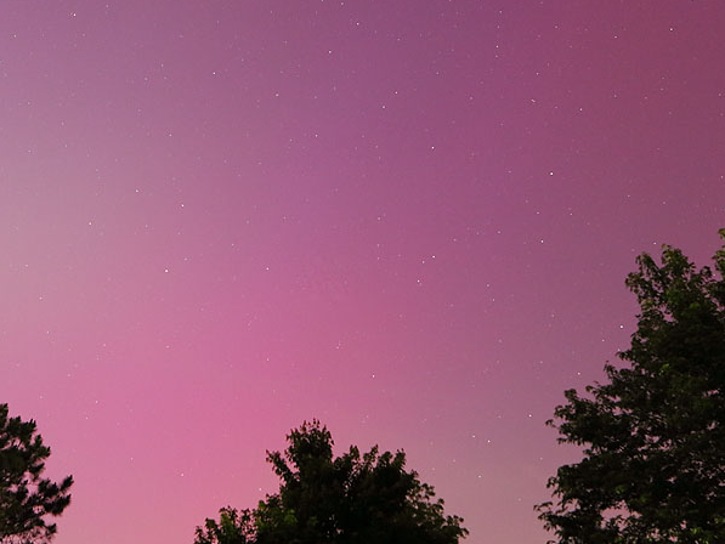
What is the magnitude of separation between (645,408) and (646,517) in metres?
4.20

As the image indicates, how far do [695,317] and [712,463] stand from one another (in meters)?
4.75

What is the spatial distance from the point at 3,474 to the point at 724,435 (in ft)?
108

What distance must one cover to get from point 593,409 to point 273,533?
1281 centimetres

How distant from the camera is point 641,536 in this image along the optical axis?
86.0ft

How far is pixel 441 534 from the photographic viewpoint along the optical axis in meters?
34.5

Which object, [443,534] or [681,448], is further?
[443,534]

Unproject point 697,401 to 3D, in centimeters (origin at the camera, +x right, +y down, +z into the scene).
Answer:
(1001, 387, 2581)

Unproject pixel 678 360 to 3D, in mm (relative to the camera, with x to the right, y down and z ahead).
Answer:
(10010, 2794, 27368)

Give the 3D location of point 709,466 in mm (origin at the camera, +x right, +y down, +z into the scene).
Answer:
(10537, 5927, 26270)

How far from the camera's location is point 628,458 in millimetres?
28179

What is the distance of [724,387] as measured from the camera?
26.9 meters

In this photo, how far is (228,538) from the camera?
1282 inches

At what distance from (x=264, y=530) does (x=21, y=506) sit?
15617 mm

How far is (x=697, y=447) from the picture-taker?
84.9 feet

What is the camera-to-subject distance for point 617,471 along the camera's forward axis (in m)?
27.7

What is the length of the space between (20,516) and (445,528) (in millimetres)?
21180

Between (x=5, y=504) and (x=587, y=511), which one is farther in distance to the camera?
(x=5, y=504)

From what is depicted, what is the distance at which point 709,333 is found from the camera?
2775 centimetres

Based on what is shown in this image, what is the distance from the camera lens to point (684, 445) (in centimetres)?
2625
